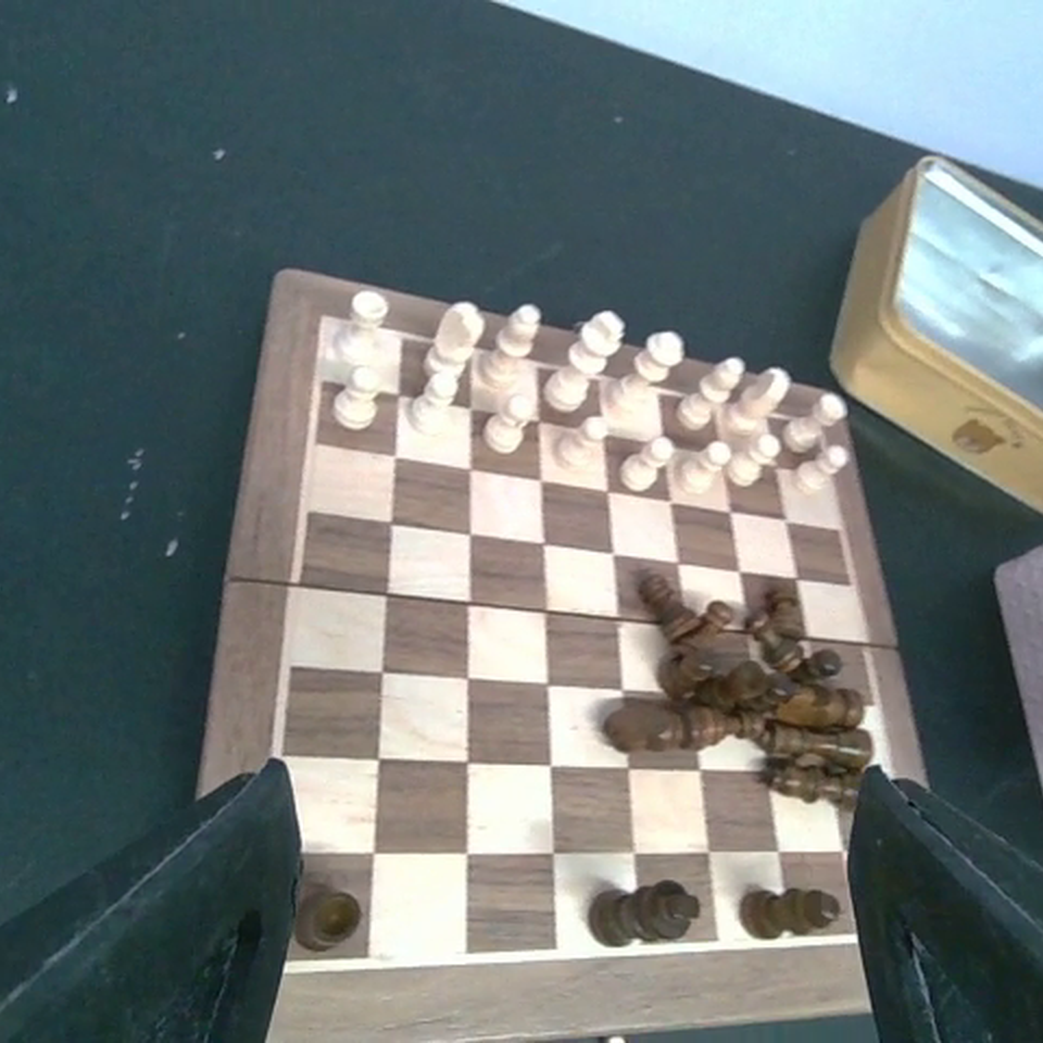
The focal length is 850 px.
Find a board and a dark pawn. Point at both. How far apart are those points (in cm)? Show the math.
Board: at (435, 624), depth ≈ 31.0 cm
Dark pawn: at (652, 913), depth ≈ 25.0 cm
Difference across the image ≈ 10.8 cm
Depth difference = 31.0 − 25.0 = 6.0 cm
Total distance = √(difference across the image² + depth difference²) = √(10.8² + 6.0²) = 12.4 cm
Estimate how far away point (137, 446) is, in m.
0.32
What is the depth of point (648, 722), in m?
0.31
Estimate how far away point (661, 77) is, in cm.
58.2
